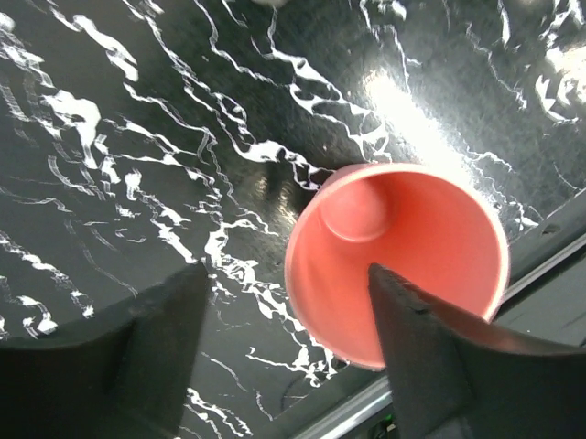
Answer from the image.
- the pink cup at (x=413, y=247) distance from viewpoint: 0.22 m
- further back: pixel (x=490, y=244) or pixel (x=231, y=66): pixel (x=231, y=66)
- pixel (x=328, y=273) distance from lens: 0.21 m
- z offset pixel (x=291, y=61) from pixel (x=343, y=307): 0.06 m
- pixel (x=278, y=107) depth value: 0.25 m
